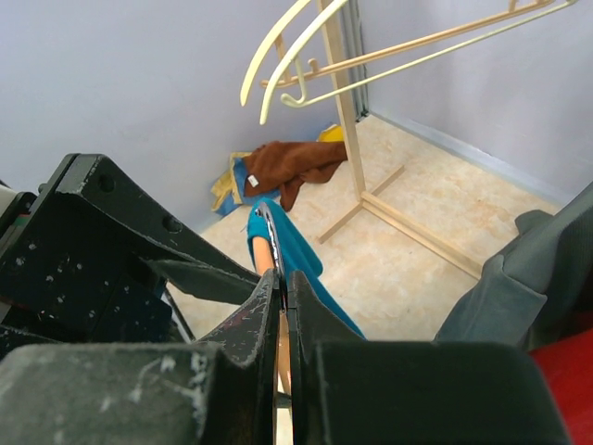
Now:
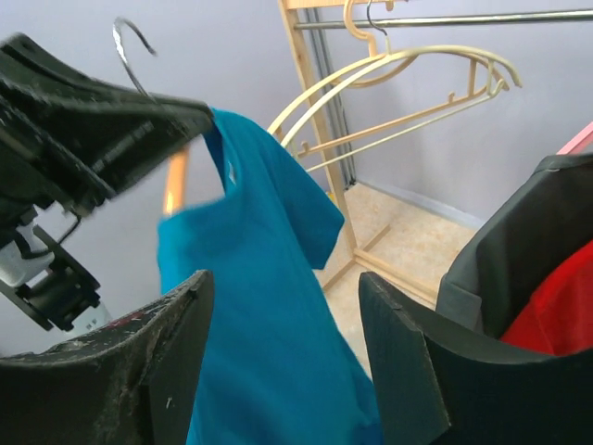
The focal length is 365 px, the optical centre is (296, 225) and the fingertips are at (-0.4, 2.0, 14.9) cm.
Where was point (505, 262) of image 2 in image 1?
[590, 251]
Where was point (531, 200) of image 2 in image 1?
out of view
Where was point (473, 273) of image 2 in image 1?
[544, 268]
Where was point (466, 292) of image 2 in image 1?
[530, 290]
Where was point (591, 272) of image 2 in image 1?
out of view
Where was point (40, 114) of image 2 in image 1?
out of view
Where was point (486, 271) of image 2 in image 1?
[563, 265]
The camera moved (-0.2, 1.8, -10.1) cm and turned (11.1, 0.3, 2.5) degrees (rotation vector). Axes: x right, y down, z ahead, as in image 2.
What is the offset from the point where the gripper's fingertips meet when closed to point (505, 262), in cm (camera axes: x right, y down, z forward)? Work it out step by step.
Match in image 1: (590, 251)
Lens distortion: small
Corrected for the turn = (590, 251) rotated by (-11.1, -0.3, -2.5) degrees = (598, 310)
Disparity in x = 598 - 505 = 93 px
Pixels from centre = 598 - 296 = 302 px
Depth = (focal length * move right - pixels from centre * move ahead) / disparity = (365 * (-0.2) - 302 * (-10.1)) / 93 = (-73 - (-3050.2)) / 93 = 2977.2 / 93 = 32.0 cm
Right of the camera ~ 18.6 cm
Down from the camera ~ 3.3 cm
Offset = (right, down, depth) - fingertips = (18.6, 3.3, 32.0) - (-0.4, 2.0, 14.9) = (19.0, 1.3, 17.1) cm
Between the fingers? no
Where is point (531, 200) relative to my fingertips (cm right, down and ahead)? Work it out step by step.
Match in image 1: out of view, so can't triangulate
Depth ~ 29.8 cm
Right of the camera ~ 19.5 cm
Down from the camera ~ -2.1 cm
Offset = (right, down, depth) - fingertips = (19.5, -2.1, 29.8) - (-0.4, 2.0, 14.9) = (19.9, -4.1, 14.9) cm
Between the fingers? no
